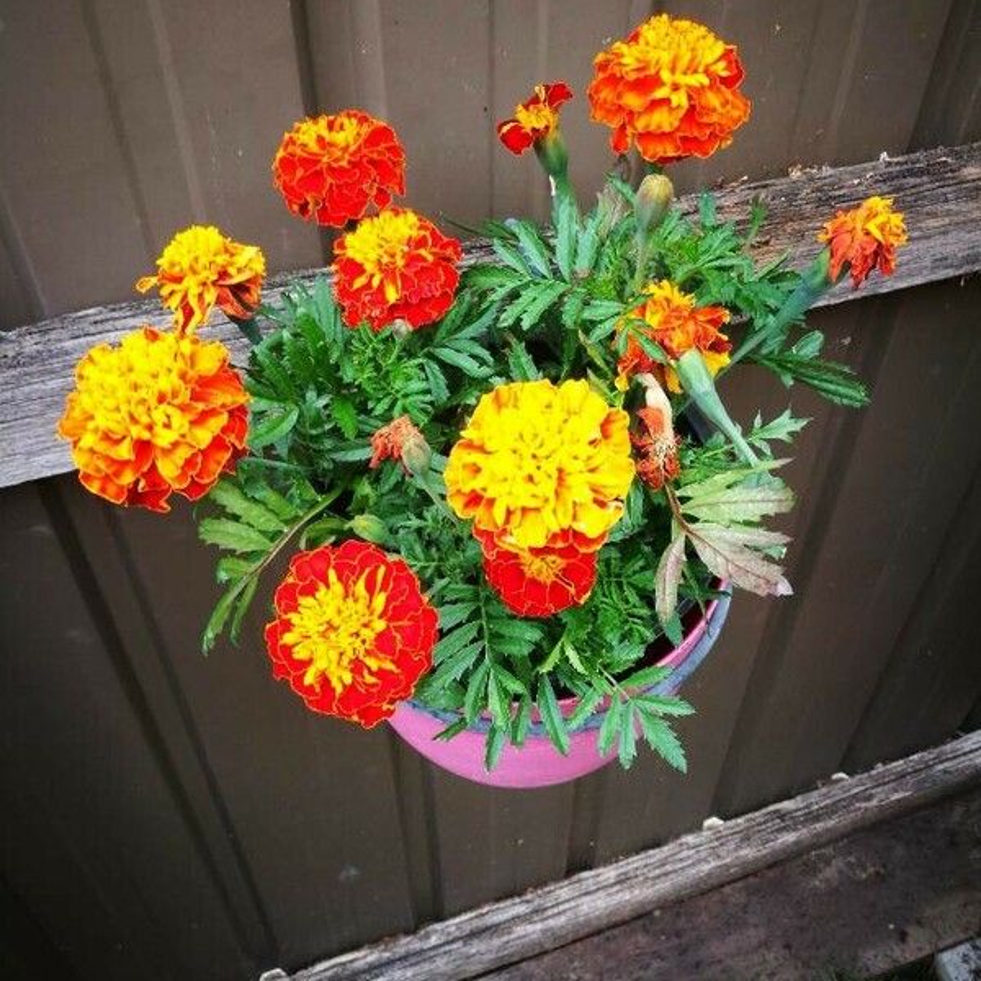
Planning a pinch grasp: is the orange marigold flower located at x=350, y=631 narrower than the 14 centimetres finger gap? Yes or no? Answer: Yes.
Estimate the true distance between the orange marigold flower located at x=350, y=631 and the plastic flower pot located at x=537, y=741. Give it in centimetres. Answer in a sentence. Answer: Going straight from the orange marigold flower located at x=350, y=631 to the plastic flower pot located at x=537, y=741 covers 12.0 centimetres.
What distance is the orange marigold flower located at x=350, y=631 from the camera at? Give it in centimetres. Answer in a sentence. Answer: From the lens, the orange marigold flower located at x=350, y=631 is about 45.2 centimetres away.
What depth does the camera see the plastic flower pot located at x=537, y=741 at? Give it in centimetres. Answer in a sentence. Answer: From where the picture was taken, the plastic flower pot located at x=537, y=741 is about 54.5 centimetres away.
